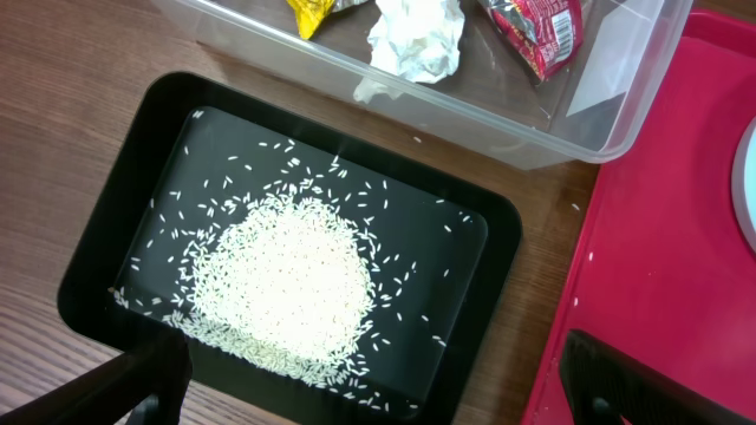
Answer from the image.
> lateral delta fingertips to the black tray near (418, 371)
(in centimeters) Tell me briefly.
Something like 3.0 cm to the right.
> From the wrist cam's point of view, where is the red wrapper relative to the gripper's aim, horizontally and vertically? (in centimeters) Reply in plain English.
10.7 cm to the right and 7.4 cm up in the tool frame.
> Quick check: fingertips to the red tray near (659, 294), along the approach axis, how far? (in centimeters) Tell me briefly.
Looks like 16.4 cm.
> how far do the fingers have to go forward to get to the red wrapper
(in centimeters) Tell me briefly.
Close to 21.1 cm.
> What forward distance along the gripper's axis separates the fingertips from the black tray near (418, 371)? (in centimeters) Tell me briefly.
About 13.3 cm, forward only.
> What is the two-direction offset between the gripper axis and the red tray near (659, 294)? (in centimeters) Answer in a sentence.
Move the gripper 21.6 cm to the right and 11.2 cm down.
